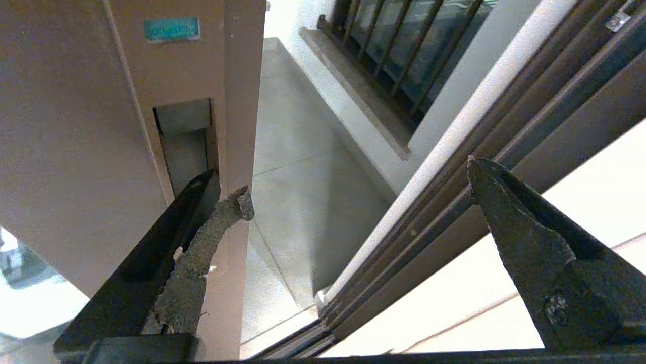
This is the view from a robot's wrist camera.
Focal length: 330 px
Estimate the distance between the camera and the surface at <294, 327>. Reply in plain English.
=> 111.6 centimetres from the camera.
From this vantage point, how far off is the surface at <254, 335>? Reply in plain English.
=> The surface at <254, 335> sits about 107.1 centimetres away.
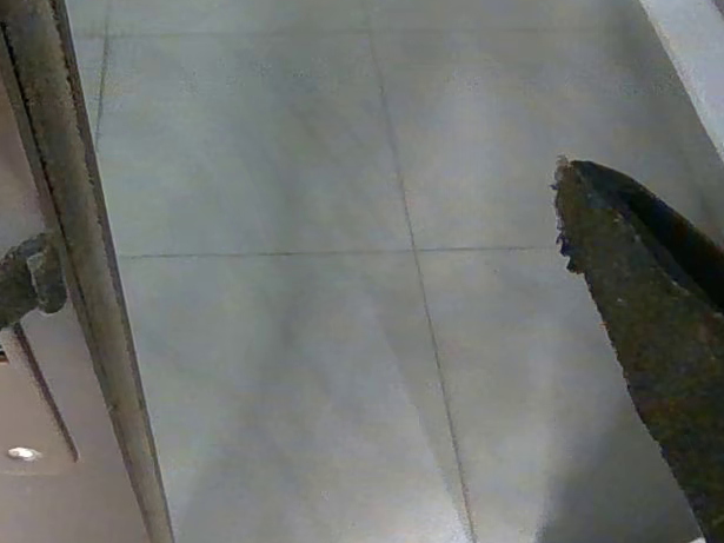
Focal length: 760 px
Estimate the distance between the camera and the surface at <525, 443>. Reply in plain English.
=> 123.7 centimetres from the camera.
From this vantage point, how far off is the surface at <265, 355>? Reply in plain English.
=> The surface at <265, 355> sits about 122.7 centimetres away.
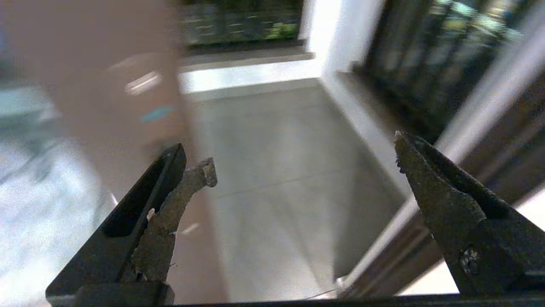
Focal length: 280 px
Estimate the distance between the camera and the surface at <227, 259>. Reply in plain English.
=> 121.4 centimetres from the camera.
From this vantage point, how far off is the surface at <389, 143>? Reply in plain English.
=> The surface at <389, 143> sits about 147.0 centimetres away.
